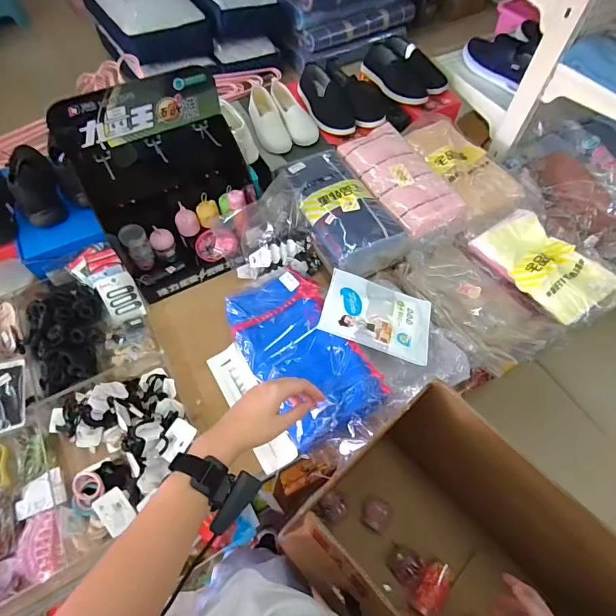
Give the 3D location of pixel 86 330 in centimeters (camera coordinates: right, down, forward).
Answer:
(-46.1, 4.6, 79.3)

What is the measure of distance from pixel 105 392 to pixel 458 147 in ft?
3.507

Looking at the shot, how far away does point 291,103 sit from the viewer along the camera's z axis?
108.9 cm

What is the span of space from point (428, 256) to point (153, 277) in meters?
0.682

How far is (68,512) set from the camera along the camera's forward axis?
62.3cm

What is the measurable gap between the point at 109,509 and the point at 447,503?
2.462ft

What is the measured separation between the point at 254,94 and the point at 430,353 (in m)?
0.860

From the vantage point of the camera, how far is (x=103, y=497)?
2.094 feet

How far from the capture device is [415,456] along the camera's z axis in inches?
38.56

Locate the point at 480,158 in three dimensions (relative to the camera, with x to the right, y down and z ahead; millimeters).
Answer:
(480, -418, 1063)

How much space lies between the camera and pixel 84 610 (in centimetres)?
33.1

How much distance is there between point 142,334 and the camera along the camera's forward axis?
2.764 feet

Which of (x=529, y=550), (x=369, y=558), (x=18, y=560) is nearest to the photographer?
(x=18, y=560)

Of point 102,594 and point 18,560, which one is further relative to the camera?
point 18,560

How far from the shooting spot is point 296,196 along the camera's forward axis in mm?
887

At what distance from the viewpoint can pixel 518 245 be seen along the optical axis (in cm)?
90.2

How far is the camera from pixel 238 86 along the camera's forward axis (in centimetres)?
137.0

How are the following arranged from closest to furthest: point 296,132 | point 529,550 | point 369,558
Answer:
point 529,550
point 369,558
point 296,132

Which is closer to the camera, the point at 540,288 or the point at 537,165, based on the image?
the point at 540,288

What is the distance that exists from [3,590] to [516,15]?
2.608 m

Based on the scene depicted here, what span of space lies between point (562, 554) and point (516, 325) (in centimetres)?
44.1

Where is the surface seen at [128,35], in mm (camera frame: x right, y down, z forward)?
(-1055, -1599, 2240)
